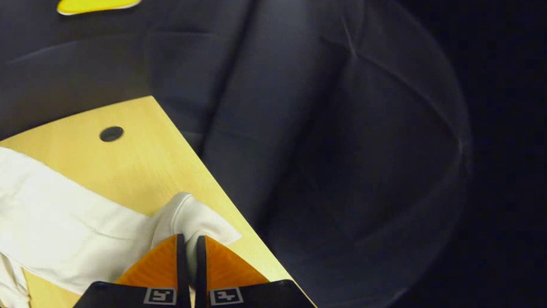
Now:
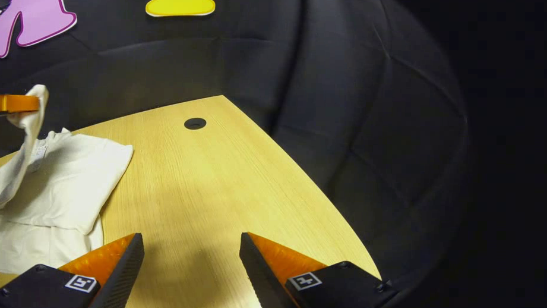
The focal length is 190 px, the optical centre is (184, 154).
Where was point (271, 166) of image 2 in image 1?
[185, 189]
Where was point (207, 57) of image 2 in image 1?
[130, 55]
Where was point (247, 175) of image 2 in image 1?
[153, 201]
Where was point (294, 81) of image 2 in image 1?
[233, 80]
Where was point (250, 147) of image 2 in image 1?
[163, 164]
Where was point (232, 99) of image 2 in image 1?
[161, 100]
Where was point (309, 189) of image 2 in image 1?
[230, 219]
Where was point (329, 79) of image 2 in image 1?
[276, 78]
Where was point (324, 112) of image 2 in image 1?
[267, 115]
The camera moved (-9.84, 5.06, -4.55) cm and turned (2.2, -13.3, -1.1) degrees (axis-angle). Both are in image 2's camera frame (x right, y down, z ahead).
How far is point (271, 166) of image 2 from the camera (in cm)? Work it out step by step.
Match in image 1: (185, 189)
Lens distortion: too large to triangulate
Depth by eye ~ 33.9 cm
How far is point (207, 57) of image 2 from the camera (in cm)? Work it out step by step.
Match in image 1: (130, 55)
Lens distortion: too large to triangulate
Depth by eye ~ 48.0 cm
